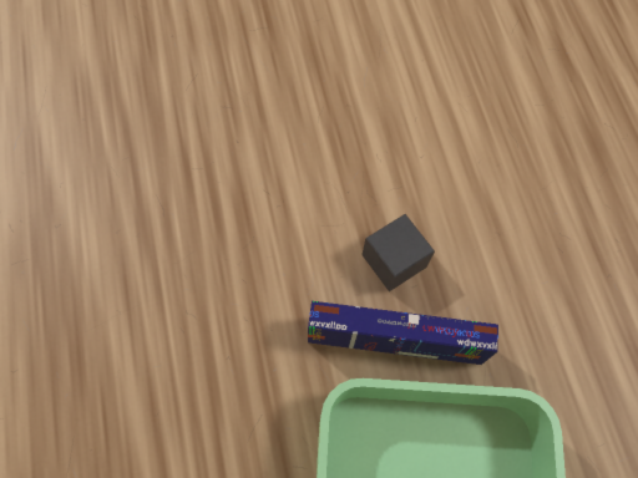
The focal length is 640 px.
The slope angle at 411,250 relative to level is 0°.
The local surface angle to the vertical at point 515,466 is 90°.
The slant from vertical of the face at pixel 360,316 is 90°.
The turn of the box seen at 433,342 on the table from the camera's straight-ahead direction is 85°.
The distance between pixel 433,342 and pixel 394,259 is 4.8 centimeters.
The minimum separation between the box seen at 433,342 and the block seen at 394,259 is 2.0 centimeters.
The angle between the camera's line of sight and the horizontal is 67°.
